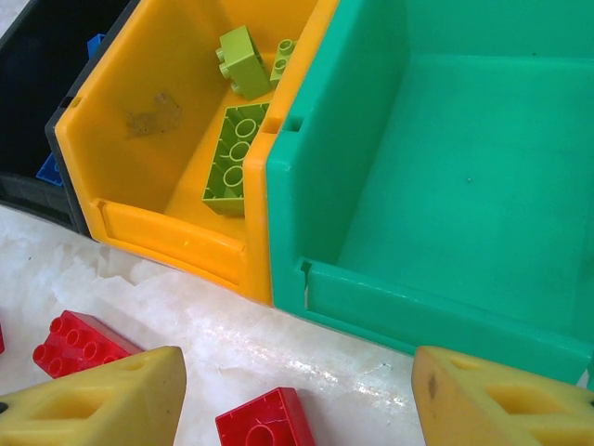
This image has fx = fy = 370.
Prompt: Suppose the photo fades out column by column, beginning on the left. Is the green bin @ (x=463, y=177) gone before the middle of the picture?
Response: No.

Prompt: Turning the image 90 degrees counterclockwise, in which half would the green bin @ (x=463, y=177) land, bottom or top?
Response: Top.

